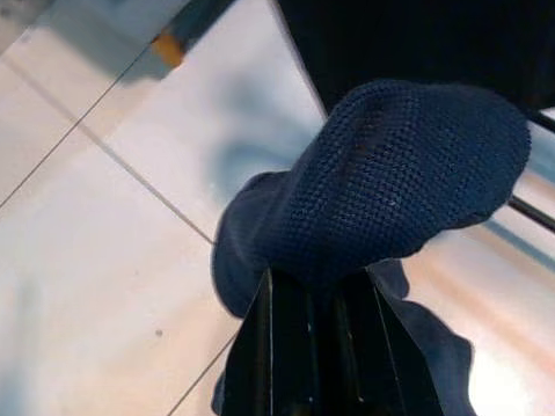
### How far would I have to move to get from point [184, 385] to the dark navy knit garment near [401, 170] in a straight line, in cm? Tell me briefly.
Looks like 72.6 cm.

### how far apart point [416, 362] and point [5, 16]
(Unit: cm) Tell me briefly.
Approximately 124.1 cm.

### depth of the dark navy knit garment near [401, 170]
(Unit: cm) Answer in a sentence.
It's roughly 7.9 cm from the lens.

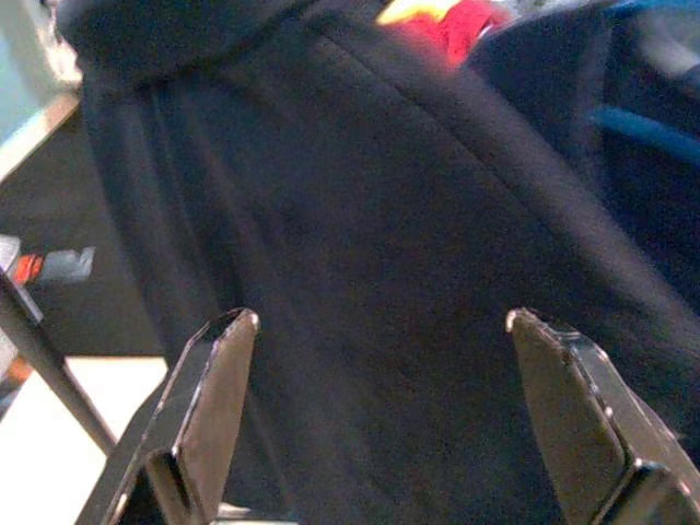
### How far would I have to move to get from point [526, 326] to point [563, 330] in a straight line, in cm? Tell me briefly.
Looks like 1.3 cm.

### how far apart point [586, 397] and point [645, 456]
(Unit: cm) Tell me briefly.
Approximately 1.3 cm.

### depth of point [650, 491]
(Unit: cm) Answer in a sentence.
It's roughly 6.4 cm from the lens.

